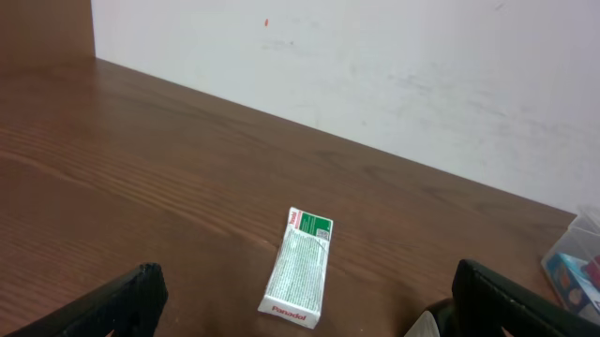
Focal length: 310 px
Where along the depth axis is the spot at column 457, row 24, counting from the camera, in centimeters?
Roughly 49 cm.
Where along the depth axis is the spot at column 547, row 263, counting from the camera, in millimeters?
Roughly 409 mm.
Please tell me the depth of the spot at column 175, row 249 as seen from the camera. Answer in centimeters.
Roughly 29 cm.
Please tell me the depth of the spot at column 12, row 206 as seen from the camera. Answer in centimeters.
Roughly 29 cm.
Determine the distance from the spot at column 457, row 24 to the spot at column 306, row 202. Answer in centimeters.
Roughly 38 cm.
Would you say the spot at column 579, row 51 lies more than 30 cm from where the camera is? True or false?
True.
